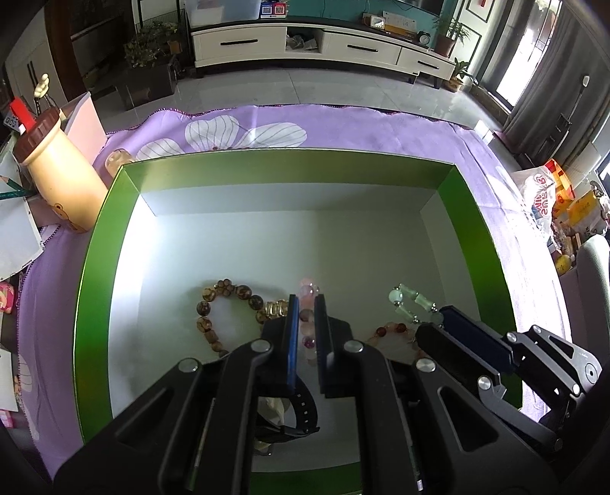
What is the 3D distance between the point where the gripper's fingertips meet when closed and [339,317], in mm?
52

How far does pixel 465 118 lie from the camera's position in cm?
137.6

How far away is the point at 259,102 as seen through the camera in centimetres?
106.4

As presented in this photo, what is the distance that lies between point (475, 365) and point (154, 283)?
0.22m

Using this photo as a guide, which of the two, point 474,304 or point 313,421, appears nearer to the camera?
point 313,421

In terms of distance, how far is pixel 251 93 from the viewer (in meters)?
1.10

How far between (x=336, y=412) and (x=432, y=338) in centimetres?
9.1

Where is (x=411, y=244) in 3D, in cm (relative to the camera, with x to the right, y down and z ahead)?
(10.0, 0.3, 20.5)

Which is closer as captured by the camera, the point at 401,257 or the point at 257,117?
the point at 401,257

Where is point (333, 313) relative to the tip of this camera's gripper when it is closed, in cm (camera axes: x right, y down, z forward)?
(2.2, 2.0, 3.9)

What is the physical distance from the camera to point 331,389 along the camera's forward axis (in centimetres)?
6.8

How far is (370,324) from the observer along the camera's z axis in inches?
6.61

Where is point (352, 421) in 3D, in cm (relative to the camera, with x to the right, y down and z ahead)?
(3.5, 13.1, 13.1)

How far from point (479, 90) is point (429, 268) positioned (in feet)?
9.19

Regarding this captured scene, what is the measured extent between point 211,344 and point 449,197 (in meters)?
0.23

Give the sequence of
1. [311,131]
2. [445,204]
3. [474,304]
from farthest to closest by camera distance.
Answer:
[311,131] > [445,204] > [474,304]

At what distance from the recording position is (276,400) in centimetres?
12.0

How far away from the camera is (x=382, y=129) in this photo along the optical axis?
296 mm

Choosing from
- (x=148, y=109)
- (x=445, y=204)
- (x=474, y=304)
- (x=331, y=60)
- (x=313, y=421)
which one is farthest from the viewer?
(x=331, y=60)

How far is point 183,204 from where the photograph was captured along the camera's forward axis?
0.600ft

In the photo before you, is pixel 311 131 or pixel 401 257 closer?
pixel 401 257

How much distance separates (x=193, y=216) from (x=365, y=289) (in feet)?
0.54

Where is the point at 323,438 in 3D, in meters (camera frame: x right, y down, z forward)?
(0.013, 0.142, 0.123)

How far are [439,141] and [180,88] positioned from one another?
1.56 m

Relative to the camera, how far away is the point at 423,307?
117mm

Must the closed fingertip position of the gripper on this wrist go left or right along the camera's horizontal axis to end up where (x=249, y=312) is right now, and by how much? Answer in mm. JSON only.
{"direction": "left", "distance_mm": 40}

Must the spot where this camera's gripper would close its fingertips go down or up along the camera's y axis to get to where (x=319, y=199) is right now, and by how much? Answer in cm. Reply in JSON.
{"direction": "up", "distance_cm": 7.0}
